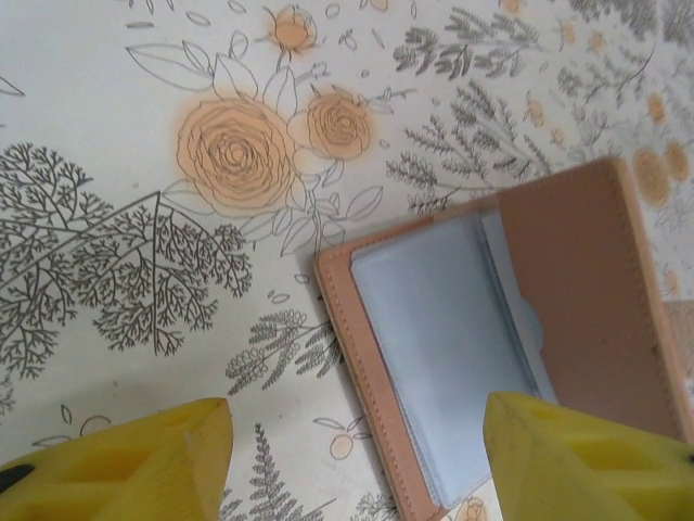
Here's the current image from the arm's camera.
The surface at column 400, row 333 sits 15.0 cm from the camera.
The surface at column 91, row 413 sits 11.1 cm from the camera.
From where the picture was taken, the surface at column 78, row 215 is about 11.6 cm away.
The distance of the surface at column 400, row 333 from the surface at column 471, row 364 is about 3.3 cm.
The surface at column 551, row 396 and the surface at column 91, row 413 sit about 15.9 cm from each other.
Measured in 3D, the distance from the surface at column 362, row 183 to the surface at column 601, row 357 is 10.3 cm.
From the camera's viewpoint, the farther of the surface at column 551, row 396 and the surface at column 601, row 357 is the surface at column 551, row 396.
